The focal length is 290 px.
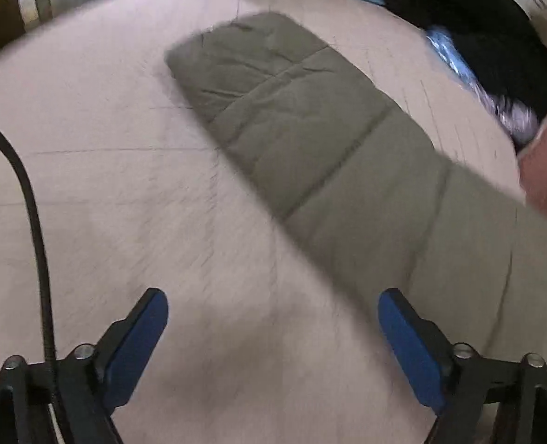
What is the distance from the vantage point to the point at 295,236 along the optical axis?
0.16 meters

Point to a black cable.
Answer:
(20, 179)

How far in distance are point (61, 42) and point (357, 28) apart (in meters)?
0.31

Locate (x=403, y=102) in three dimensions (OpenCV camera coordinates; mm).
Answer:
(124, -113, 236)

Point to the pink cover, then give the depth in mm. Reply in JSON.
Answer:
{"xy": [99, 161], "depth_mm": 137}

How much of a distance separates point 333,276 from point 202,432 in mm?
107

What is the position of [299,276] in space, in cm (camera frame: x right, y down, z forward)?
(1.3, 2.8, 14.8)

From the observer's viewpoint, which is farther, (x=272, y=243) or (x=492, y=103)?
(x=492, y=103)

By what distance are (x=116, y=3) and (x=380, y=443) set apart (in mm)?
425

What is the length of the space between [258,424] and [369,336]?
76mm

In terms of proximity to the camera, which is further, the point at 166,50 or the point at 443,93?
the point at 443,93

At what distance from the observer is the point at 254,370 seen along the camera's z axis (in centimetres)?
12.3

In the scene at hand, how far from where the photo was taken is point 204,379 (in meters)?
0.12

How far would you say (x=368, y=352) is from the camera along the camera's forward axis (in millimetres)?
142

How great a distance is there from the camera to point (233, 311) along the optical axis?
5.17 inches

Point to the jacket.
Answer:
(321, 124)

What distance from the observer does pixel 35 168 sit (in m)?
0.12

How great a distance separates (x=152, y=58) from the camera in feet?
0.58

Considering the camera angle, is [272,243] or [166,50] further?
[166,50]

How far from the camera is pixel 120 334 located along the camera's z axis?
76mm
